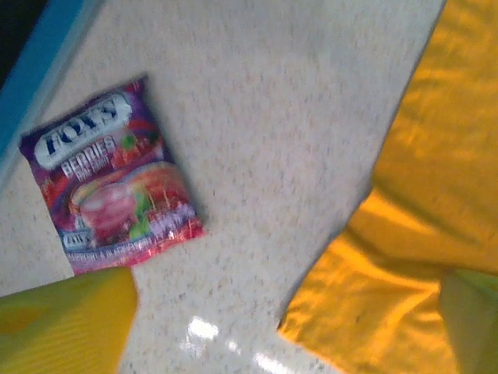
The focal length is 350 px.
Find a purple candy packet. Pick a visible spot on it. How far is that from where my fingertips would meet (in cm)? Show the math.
Where the fingertips would meet: pixel (286, 287), depth: about 9.3 cm
Purple candy packet: pixel (108, 174), depth: about 28.6 cm
Forward = object depth - fingertip depth = 28.6 - 9.3 = 19.3 cm
Right of the fingertips: about -14.5 cm
Down from the fingertips: about -2.2 cm
Total distance = sqrt(forward^2 + right^2 + down^2) = sqrt(19.3^2 + (-14.5)^2 + (-2.2)^2) = 24.2 cm
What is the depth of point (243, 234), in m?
0.30
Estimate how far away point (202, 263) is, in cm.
30.0
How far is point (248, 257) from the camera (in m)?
0.30
